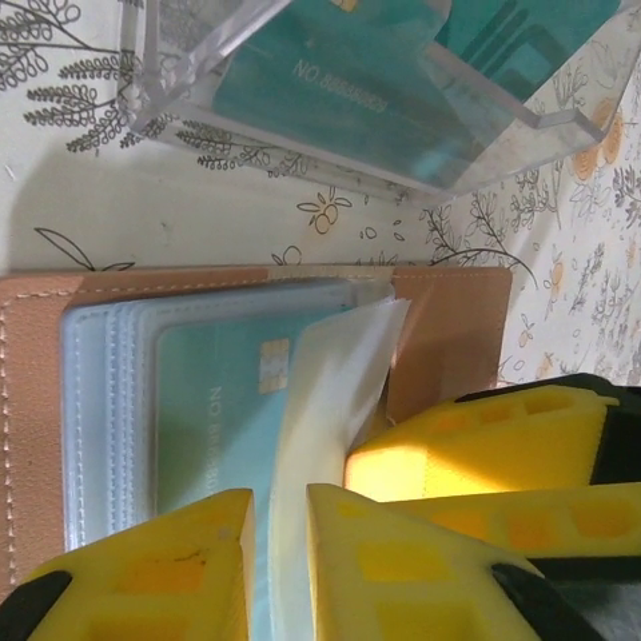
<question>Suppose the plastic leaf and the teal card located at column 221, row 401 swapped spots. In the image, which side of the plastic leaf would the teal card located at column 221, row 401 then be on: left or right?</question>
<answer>right</answer>
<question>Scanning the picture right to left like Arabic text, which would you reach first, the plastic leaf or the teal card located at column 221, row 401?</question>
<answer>the plastic leaf</answer>
